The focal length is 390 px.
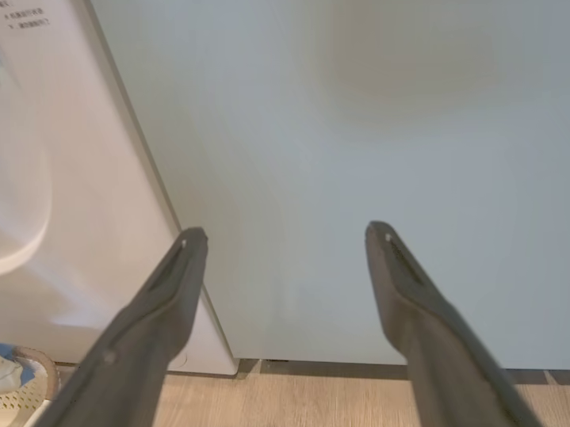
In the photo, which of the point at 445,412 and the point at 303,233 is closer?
the point at 445,412

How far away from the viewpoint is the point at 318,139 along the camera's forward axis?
0.267 m

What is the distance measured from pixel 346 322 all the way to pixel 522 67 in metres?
0.296

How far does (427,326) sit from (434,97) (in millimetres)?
197

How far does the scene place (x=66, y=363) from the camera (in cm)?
60.2

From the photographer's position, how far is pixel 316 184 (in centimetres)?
29.4

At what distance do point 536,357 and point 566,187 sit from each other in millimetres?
256

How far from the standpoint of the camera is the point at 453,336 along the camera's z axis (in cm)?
7.4

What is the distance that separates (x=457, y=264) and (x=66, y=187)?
1.132ft

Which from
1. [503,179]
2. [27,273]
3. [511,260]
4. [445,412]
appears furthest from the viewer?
[27,273]

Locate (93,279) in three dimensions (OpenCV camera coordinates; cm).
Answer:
(-20.4, 7.1, 41.9)

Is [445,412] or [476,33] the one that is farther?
[476,33]

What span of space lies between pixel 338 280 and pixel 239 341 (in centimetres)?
17.3

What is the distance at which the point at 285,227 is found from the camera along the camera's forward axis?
330 millimetres

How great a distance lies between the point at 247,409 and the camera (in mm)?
541

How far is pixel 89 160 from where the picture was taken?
302 mm

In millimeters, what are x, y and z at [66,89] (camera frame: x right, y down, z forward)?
(-151, -85, 260)

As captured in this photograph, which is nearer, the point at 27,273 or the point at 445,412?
the point at 445,412

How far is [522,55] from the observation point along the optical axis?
0.700 feet

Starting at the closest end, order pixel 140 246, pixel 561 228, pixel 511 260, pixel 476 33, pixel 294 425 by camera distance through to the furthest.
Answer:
pixel 476 33 → pixel 561 228 → pixel 511 260 → pixel 140 246 → pixel 294 425

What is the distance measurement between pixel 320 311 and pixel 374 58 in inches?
10.79

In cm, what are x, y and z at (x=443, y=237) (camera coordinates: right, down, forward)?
(13.2, 2.0, 32.0)

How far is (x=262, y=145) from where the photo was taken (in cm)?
27.4
